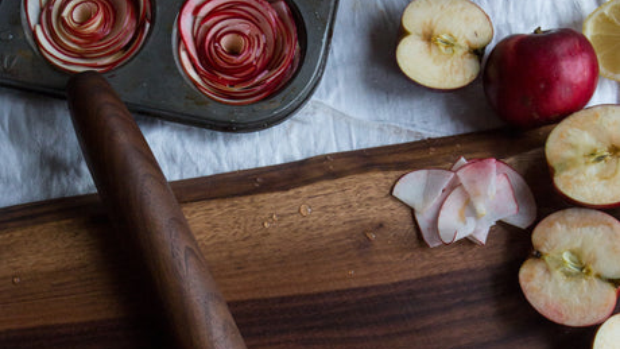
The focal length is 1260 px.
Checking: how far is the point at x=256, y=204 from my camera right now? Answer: 67.6 centimetres.
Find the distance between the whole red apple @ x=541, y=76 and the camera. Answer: 66.7 centimetres.
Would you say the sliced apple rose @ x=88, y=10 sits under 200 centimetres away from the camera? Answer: Yep.
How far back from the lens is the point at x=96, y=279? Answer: 66.9 centimetres.
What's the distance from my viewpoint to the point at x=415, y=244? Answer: 67.6 centimetres.
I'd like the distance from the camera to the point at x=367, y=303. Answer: 67.2 centimetres.
